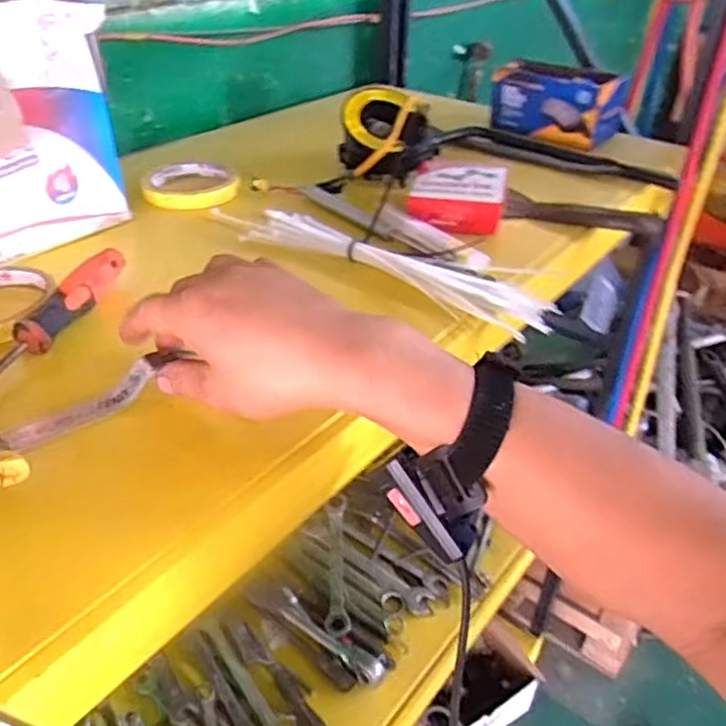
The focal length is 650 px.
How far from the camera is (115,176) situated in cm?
57.2

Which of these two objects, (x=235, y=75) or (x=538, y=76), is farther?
(x=235, y=75)

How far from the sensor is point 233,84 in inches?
33.61

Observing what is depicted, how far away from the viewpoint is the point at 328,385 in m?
0.31

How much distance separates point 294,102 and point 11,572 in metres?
0.79

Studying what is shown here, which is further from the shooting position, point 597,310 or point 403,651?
point 597,310

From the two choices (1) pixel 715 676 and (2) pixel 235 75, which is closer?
(1) pixel 715 676

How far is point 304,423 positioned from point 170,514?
0.292 ft

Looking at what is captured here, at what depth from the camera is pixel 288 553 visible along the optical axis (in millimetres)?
930

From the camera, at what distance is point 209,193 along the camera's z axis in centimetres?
63.5

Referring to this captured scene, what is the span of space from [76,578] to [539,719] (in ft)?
4.77

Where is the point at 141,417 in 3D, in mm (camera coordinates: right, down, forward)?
(-128, 31, 377)

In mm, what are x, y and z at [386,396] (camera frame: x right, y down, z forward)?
(11, 16, 312)

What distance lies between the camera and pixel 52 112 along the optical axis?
50.6 centimetres

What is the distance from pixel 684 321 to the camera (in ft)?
5.48

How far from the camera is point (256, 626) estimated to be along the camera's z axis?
841 millimetres

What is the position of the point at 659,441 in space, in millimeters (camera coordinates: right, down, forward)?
(520, 137, 1144)

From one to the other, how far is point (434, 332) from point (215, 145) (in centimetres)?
51.2

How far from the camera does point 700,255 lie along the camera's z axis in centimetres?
183.1

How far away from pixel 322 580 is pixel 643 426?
1.959ft

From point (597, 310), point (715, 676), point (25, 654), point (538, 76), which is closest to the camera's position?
point (25, 654)

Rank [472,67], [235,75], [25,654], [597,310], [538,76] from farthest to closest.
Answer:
[597,310], [472,67], [235,75], [538,76], [25,654]

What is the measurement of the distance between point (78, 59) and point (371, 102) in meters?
0.28
